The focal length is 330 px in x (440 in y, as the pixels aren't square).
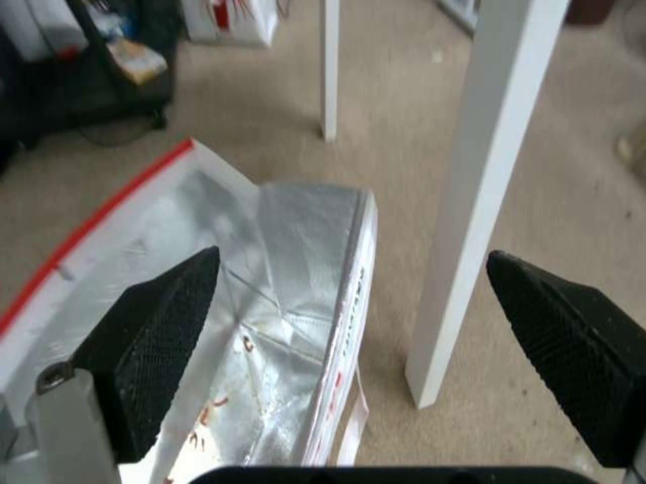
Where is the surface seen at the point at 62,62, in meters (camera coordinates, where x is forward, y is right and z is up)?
(0.869, -0.709, 0.371)

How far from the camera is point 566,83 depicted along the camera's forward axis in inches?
35.03

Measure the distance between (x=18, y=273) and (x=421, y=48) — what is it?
44.34 inches

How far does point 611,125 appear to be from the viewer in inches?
30.58

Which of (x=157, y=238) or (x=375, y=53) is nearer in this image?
(x=157, y=238)

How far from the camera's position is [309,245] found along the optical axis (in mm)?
310

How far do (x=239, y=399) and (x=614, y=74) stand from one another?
117.7 centimetres

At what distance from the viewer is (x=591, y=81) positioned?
894 millimetres

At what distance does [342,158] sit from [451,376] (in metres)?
0.435

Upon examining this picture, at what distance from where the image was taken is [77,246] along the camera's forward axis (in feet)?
0.860

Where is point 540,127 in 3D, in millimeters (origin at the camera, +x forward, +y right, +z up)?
(773, 514, 211)

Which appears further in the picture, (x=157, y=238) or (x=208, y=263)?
(x=157, y=238)

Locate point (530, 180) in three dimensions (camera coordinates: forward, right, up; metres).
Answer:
(0.672, 0.426, 0.100)

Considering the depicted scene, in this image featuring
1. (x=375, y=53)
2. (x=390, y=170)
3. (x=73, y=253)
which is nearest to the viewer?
(x=73, y=253)

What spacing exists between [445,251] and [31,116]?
37.24 inches

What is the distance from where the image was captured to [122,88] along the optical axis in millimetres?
816

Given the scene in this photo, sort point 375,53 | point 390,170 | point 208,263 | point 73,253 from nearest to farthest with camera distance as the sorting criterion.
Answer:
point 208,263 → point 73,253 → point 390,170 → point 375,53

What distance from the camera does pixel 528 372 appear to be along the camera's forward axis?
462mm

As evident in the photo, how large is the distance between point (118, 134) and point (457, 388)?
888mm

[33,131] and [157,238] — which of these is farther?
[33,131]

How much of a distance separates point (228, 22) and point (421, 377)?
40.25 inches

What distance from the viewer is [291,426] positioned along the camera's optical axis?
44.0 cm

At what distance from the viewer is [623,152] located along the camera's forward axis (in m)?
0.720
